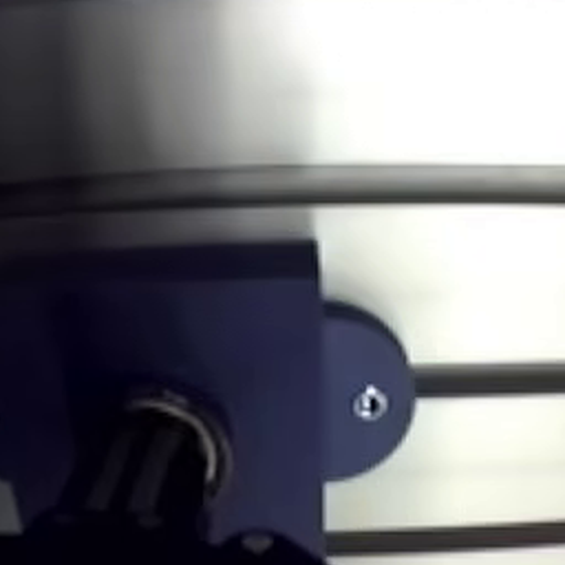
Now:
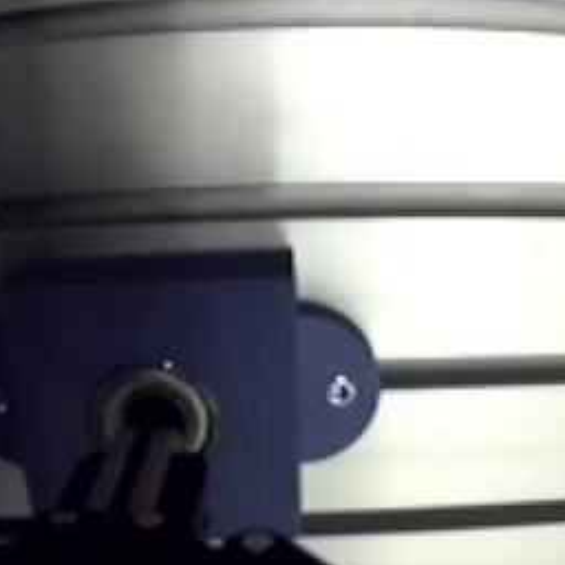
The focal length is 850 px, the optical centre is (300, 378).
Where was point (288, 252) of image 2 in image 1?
[312, 245]
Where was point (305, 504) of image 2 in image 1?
[329, 523]
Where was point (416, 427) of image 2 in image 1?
[453, 439]
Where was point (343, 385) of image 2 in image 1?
[372, 396]
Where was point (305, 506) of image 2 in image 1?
[329, 526]
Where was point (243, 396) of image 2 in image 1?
[262, 410]
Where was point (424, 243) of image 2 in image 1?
[468, 234]
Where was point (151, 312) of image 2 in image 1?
[154, 315]
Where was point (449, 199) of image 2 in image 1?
[495, 184]
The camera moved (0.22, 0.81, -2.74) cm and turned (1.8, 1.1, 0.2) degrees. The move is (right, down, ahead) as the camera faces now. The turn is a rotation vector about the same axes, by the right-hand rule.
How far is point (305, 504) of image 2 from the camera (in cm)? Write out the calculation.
Same point in image 1: (329, 523)
Lens distortion: small
With the camera's turn undone = (329, 523) rotated by (-1.8, -1.1, -0.2) degrees = (313, 550)
Shift in y = 550 - 504 = 46 px
Pixels from centre = 550 - 378 = 172 px
Depth = (focal length * move down - pixels from centre * move ahead) / shift = (850 * 0.81 - 172 * (-2.74)) / 46 = (688.5 - (-471.28)) / 46 = 1159.78 / 46 = 25.2 cm
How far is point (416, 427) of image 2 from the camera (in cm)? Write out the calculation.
Same point in image 1: (453, 439)
Lens distortion: small
With the camera's turn undone = (453, 439) rotated by (-1.8, -1.1, -0.2) degrees = (437, 465)
Shift in y = 465 - 427 = 38 px
Pixels from centre = 465 - 378 = 87 px
Depth = (focal length * move down - pixels from centre * move ahead) / shift = (850 * 0.81 - 87 * (-2.74)) / 38 = (688.5 - (-238.38)) / 38 = 926.88 / 38 = 24.4 cm
